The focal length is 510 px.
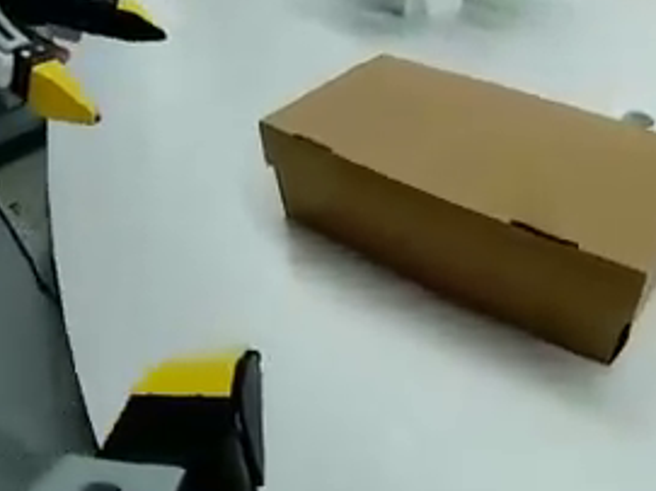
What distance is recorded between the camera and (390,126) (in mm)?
358

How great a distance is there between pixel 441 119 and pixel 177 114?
39.1cm

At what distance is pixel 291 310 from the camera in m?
0.368

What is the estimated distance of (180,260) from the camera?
0.424m

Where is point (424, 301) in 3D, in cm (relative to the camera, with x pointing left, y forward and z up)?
(-6.6, 35.6, -4.0)

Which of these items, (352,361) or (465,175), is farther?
(352,361)

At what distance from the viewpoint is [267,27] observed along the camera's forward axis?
2.732 ft

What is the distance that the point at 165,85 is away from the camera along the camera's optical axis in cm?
69.7

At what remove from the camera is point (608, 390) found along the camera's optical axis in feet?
0.892

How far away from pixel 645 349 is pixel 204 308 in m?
0.310

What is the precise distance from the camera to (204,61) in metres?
0.750

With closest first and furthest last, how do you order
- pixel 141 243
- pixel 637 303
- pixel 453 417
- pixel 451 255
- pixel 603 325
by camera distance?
1. pixel 637 303
2. pixel 603 325
3. pixel 453 417
4. pixel 451 255
5. pixel 141 243

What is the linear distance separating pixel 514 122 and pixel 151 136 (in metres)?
0.432

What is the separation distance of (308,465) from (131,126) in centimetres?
48.4

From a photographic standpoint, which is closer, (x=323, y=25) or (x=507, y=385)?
(x=507, y=385)

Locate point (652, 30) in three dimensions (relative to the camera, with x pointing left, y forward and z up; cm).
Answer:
(-53.8, 67.6, 35.9)

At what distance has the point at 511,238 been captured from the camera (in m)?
0.271

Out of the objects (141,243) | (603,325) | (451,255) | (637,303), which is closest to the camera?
(637,303)

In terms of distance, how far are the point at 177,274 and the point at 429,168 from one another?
226mm

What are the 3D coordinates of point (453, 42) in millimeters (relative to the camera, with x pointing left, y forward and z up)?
(-179, 696, 301)

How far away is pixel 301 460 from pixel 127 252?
0.812 feet

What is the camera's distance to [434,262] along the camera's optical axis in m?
0.338

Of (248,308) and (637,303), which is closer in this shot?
(637,303)
